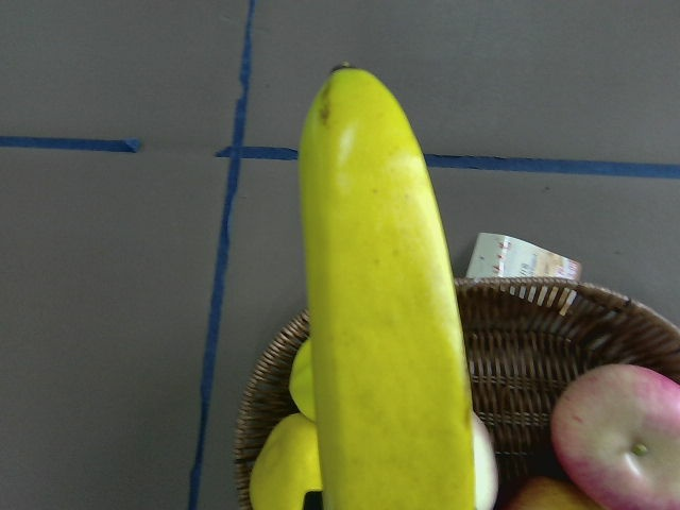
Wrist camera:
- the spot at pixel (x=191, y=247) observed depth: 40.3 cm
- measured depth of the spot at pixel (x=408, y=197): 10.2 cm
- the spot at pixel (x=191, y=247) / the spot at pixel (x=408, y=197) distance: 33.0 cm
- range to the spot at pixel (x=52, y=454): 40.3 cm
